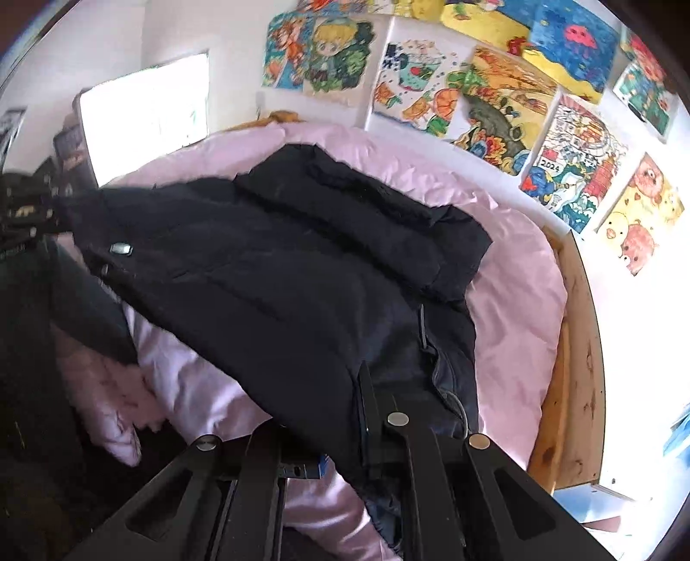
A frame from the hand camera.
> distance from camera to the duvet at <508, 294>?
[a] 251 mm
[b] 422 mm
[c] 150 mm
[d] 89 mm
b
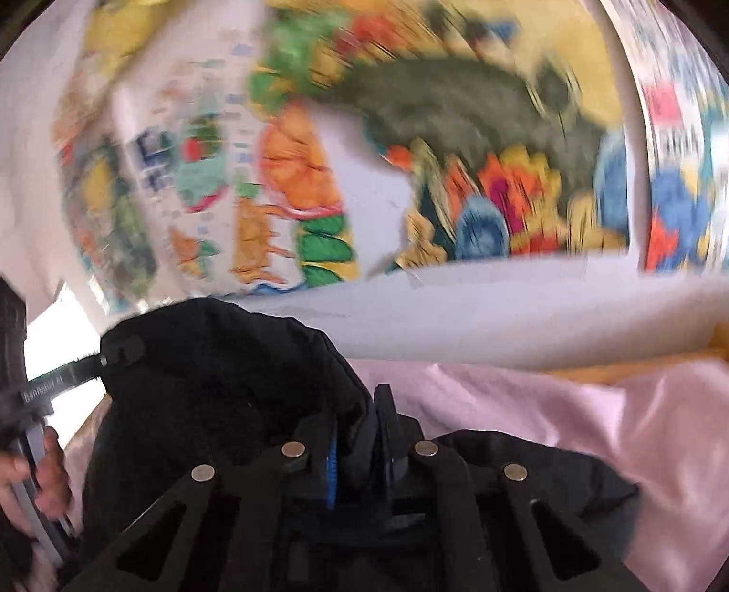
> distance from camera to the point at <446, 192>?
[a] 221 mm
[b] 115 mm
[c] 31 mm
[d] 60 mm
a
